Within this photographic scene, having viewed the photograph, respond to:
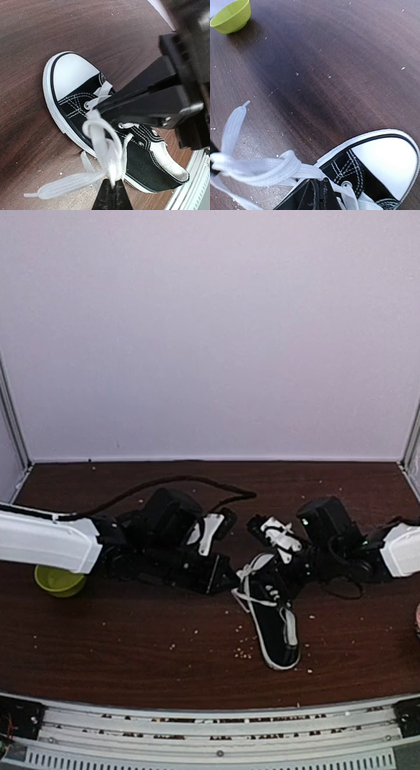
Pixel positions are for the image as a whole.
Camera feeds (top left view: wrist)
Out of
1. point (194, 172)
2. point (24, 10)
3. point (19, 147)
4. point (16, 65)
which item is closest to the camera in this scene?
point (19, 147)

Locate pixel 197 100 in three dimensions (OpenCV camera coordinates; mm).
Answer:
(61, -3, 85)

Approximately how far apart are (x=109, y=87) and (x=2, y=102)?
0.139 meters

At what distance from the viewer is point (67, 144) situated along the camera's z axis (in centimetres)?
18.4

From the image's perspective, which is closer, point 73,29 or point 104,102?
point 104,102

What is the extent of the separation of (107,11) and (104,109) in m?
0.285

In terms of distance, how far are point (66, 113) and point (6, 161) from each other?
0.096 metres

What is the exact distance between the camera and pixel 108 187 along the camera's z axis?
0.257ft

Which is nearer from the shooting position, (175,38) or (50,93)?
(175,38)

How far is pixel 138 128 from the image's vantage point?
173 mm

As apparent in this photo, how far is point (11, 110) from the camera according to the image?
16.0cm

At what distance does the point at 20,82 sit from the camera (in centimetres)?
17.5

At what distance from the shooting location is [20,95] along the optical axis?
17.1cm

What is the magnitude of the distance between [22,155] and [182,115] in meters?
0.173

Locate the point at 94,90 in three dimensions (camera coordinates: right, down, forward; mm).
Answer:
(-13, -17, 175)

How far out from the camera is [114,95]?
11.9 centimetres

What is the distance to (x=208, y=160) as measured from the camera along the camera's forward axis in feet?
1.085
